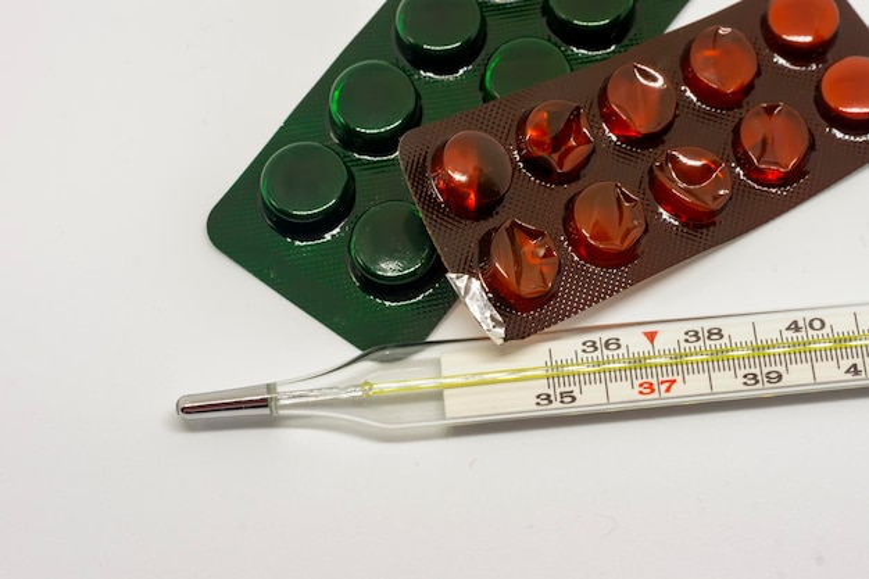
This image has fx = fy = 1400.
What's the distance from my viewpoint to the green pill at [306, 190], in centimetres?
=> 14 cm
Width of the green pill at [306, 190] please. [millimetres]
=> 10 mm
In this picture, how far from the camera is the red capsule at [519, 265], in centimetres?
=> 14 cm
